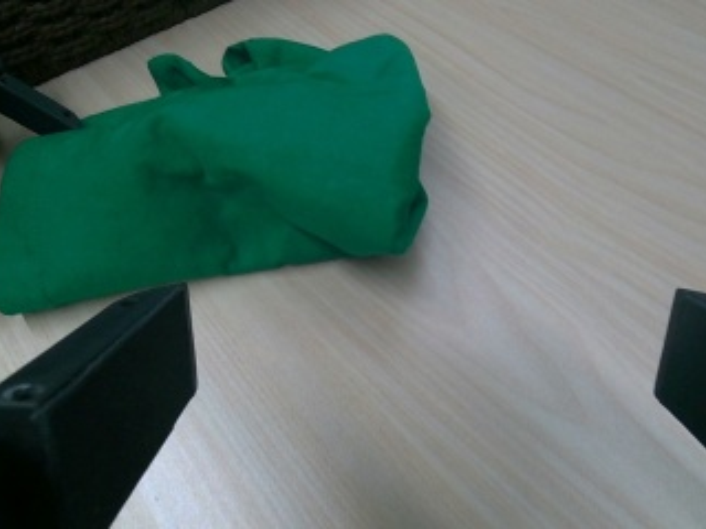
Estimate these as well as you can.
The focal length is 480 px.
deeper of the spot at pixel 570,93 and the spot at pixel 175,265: spot at pixel 570,93
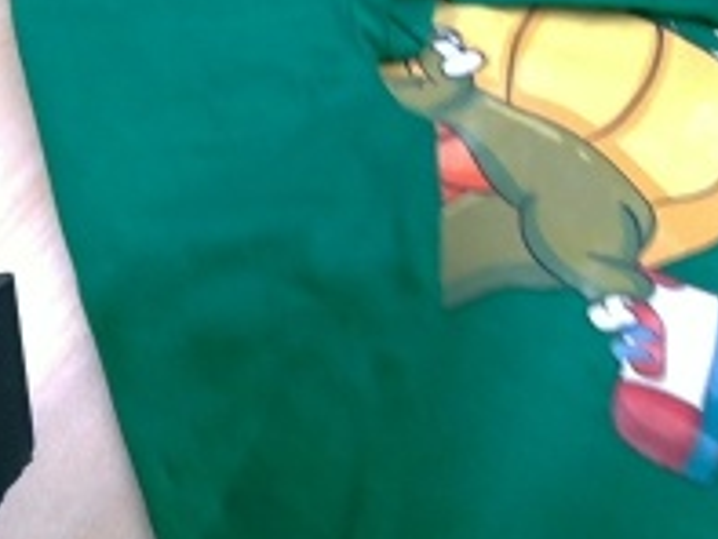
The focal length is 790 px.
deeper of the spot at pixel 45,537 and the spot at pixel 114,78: spot at pixel 114,78
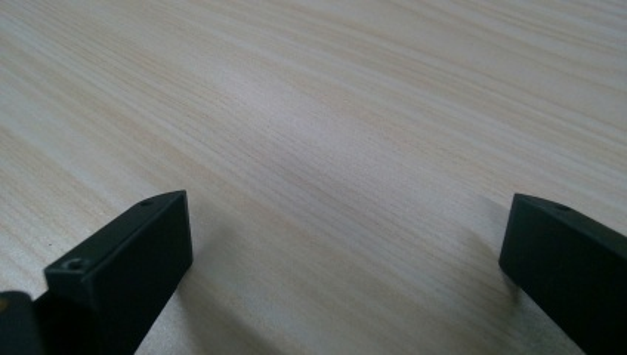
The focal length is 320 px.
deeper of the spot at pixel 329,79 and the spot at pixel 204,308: spot at pixel 329,79
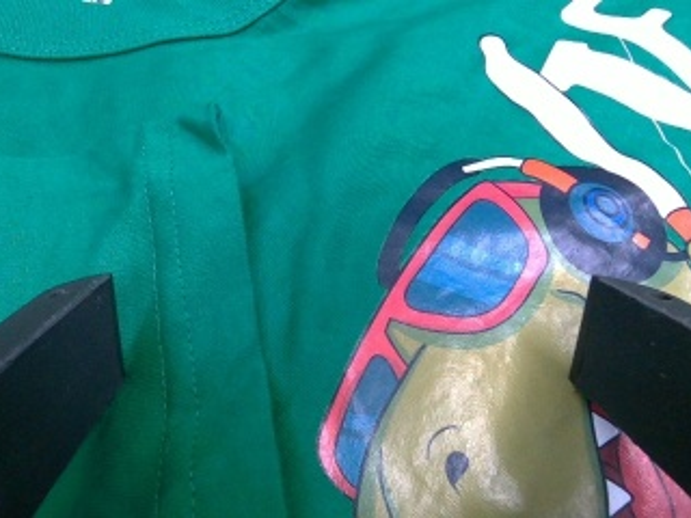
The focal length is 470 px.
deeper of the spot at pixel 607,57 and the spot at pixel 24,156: spot at pixel 607,57
